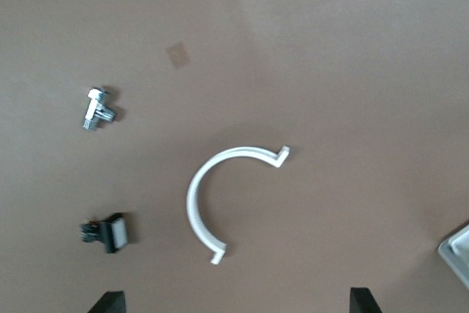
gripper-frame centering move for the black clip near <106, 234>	21.0 centimeters left and 8.2 centimeters down.
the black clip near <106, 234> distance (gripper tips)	42.2 centimeters.
